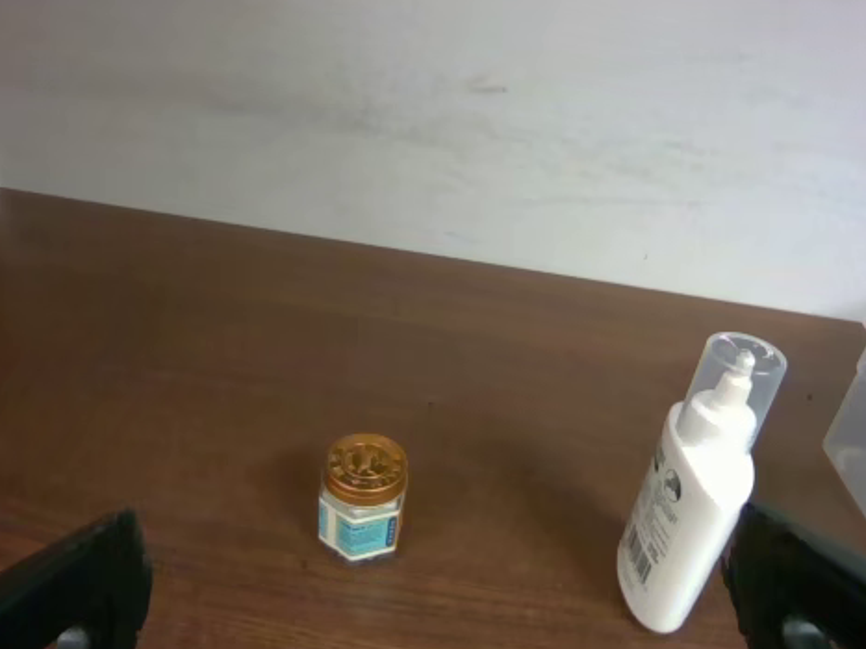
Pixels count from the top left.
Q1. If a caption for this image read 'the jar is on the left, the bottle at (696, 490) is on the right', would the caption contain an error?
A1. no

Q2. From the camera's viewpoint, should the jar be moved left or right to close the sideways gap to the bottle at (696, 490)?
A2. right

